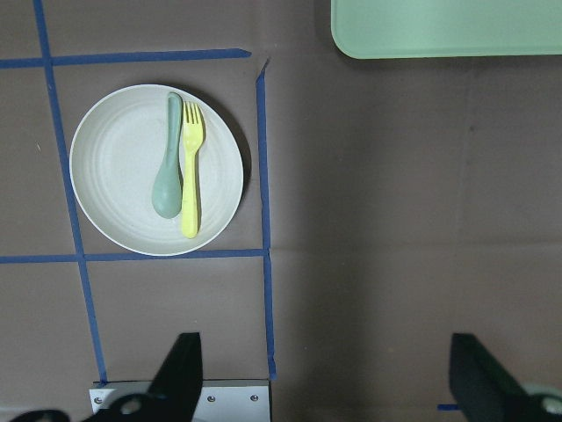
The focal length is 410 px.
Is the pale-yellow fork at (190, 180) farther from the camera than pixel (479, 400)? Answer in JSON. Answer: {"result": true}
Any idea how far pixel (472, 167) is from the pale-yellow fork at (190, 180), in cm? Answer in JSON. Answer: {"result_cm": 33.9}
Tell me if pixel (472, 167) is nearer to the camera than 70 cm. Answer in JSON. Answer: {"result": true}
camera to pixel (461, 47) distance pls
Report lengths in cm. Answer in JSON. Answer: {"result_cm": 45.4}
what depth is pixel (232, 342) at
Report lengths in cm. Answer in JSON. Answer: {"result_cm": 56.6}
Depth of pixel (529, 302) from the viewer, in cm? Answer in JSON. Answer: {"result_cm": 54.6}
